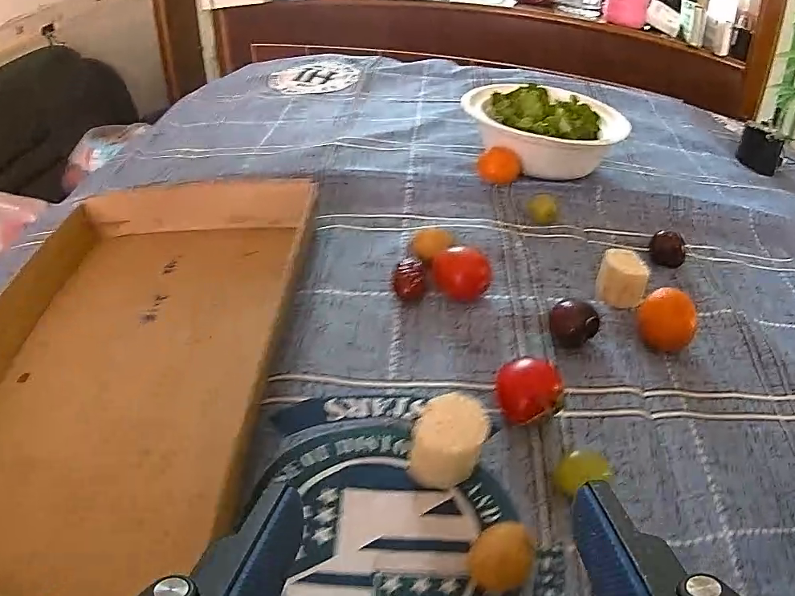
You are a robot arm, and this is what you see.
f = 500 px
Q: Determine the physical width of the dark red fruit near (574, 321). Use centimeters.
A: 2.9 cm.
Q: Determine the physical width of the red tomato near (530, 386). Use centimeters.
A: 3.1 cm.
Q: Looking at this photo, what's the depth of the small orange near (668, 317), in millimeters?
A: 253 mm.
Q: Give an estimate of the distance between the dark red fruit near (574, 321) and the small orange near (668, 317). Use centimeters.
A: 5.5 cm.
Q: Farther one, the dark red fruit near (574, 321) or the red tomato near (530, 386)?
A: The dark red fruit.
